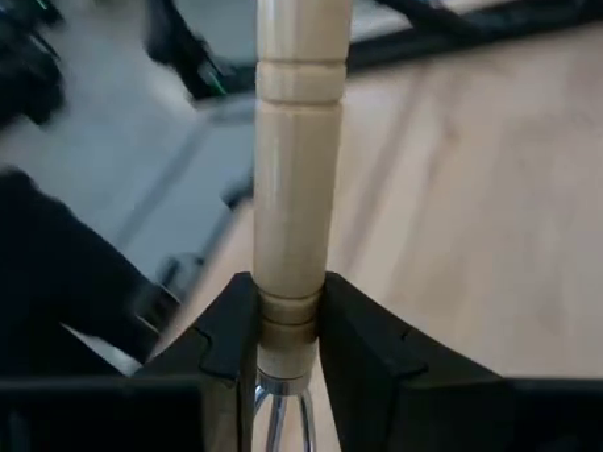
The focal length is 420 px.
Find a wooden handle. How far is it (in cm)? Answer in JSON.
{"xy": [302, 3], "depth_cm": 7.2}
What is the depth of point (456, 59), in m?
0.520
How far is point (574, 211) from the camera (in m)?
0.326
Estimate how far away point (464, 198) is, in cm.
38.6
